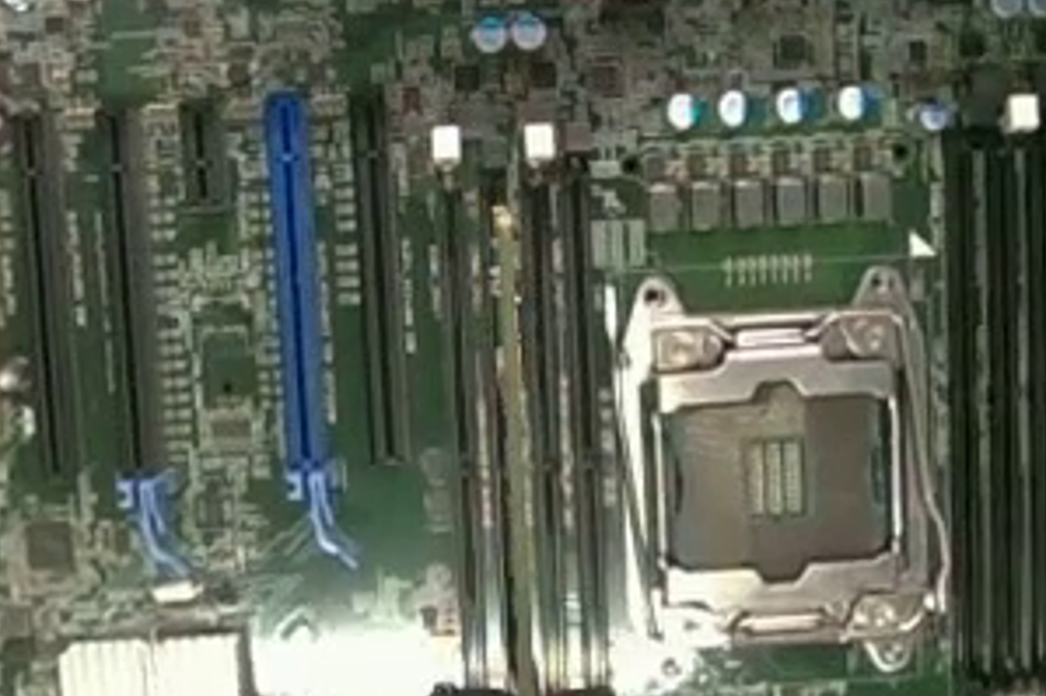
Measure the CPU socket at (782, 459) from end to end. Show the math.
Real span ≈ 8.2 cm
Edge pixels: (774, 316), (793, 637)
Span in pixels = sqrt((793 - 774)^2 + (637 - 316)^2) = 322 px
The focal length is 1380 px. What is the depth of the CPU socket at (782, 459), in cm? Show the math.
Depth = focal length * real span / span in pixels = 1380 * 8.2 / 322 = 35.1 cm
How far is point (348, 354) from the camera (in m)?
0.344
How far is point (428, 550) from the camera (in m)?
0.349
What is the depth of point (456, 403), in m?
0.341
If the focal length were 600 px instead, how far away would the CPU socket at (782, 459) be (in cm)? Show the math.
Depth = focal length * real span / span in pixels = 600 * 8.2 / 322 = 15.3 cm
